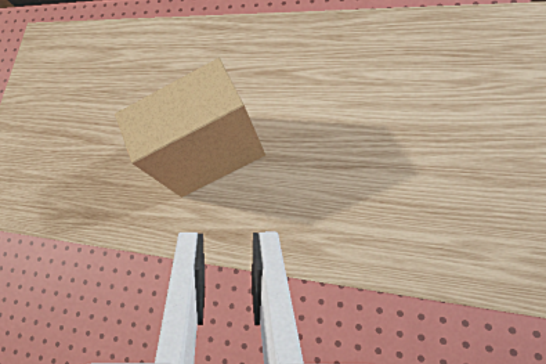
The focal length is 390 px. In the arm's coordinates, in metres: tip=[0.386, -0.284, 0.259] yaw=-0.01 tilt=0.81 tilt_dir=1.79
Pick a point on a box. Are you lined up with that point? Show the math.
Box: at (191, 130)
Where the gripper would land if it went straight down: (289, 283)
Gap right in the picture ≈ -0.047 m
Gap up in the picture ≈ 0.089 m
Picture right, in the arm's axes = (cos(yaw), sin(yaw)) = (cos(-0.01), sin(-0.01)) = (1.000, -0.010)
Picture up, in the arm's axes = (-sin(yaw), cos(yaw)) = (0.010, 1.000)
Move = gap right * picture right + gap up * picture up = -0.047 * (1.000, -0.010) + 0.089 * (0.010, 1.000) = (-0.046, 0.089) m
Target = tip + move = (0.386, -0.284) + (-0.046, 0.089) = (0.340, -0.195) m
Distance to move = sqrt((-0.046)^2 + 0.089^2) = 0.100 m
Lined up (within 0.02 m)? 0.100 >= 0.02, so no
